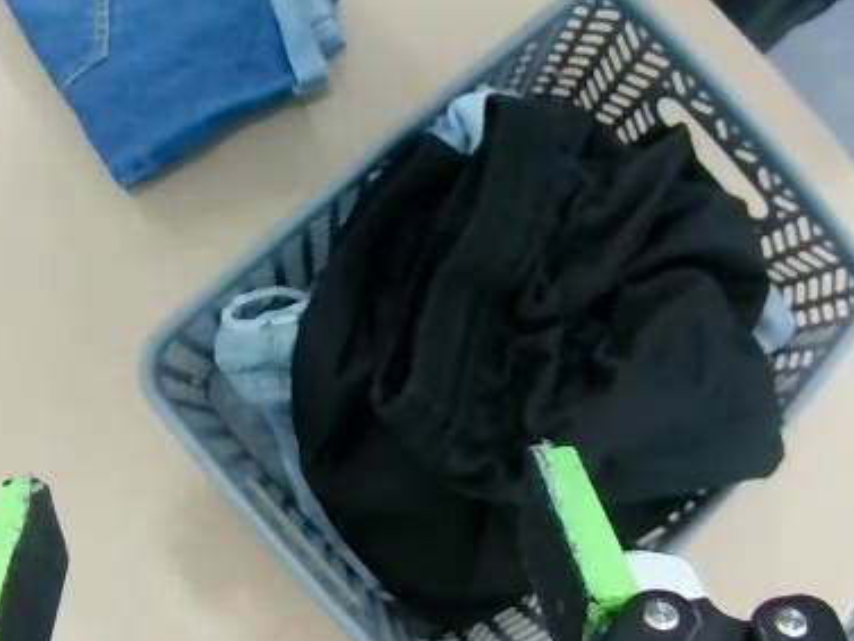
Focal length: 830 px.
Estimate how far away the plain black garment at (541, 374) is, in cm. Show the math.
Real size ~ 19.6 cm
Opposite edges: (421, 136), (618, 527)
Size in the image = sqrt((618 - 421)**2 + (527 - 136)**2) = 438 px
Depth = focal length * real size / size in the image = 830 * 19.6 / 438 = 37.1 cm
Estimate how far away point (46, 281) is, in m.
0.466
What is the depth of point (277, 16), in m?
0.465
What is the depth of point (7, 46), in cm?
49.6
